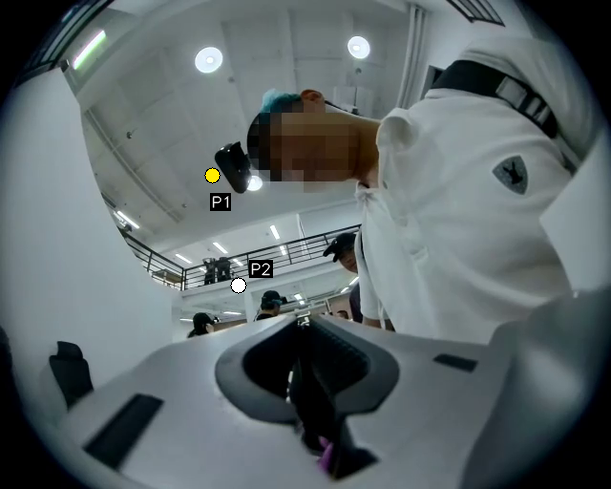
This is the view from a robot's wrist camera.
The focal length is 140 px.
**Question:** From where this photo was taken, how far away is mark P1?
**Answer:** ~414 cm.

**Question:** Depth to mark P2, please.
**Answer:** ~385 cm.

